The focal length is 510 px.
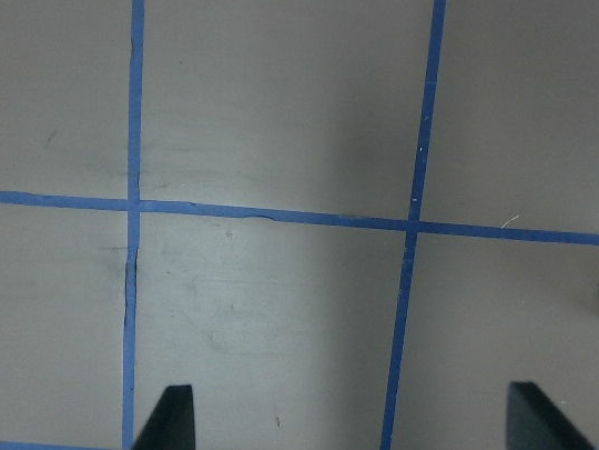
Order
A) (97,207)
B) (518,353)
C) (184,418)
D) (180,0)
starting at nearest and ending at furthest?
(184,418)
(180,0)
(97,207)
(518,353)

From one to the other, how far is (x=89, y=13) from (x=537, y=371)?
1.637ft

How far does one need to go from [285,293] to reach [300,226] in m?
0.063

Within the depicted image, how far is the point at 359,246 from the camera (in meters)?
0.450

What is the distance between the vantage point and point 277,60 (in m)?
0.416

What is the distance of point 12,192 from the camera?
43.8 cm

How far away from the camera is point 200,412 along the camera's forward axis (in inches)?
19.01

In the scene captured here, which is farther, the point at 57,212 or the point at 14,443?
the point at 14,443

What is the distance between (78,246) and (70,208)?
33mm

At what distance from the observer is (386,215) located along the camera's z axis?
0.444 m

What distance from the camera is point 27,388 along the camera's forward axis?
477 millimetres

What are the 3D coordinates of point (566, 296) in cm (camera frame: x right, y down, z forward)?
(24.1, 6.4, 46.1)

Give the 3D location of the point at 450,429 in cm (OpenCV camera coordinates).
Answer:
(14.3, 19.3, 48.8)

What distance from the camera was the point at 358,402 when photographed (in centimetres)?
48.2

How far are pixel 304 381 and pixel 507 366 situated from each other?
188 millimetres

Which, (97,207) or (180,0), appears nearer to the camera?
(180,0)

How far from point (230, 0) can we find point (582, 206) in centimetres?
34.6

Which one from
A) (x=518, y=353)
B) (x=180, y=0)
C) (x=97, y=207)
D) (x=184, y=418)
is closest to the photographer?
(x=184, y=418)

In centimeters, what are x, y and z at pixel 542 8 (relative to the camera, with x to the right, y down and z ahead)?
(19.8, -17.6, 40.8)

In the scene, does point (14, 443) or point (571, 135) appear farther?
point (14, 443)

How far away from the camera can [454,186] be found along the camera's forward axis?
43.9 centimetres

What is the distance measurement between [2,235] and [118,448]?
0.729 ft

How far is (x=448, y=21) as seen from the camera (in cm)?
41.0
